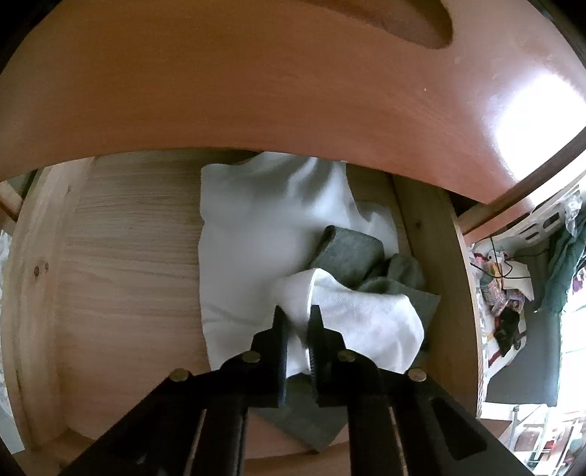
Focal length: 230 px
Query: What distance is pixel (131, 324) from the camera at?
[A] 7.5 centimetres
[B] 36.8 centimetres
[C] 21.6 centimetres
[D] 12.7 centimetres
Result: D
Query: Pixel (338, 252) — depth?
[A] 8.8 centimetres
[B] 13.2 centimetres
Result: B
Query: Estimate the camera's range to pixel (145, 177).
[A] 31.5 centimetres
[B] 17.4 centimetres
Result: B
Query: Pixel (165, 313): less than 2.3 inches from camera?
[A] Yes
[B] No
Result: B
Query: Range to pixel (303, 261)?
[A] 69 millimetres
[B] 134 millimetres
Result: B
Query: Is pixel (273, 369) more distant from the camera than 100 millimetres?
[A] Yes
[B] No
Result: B
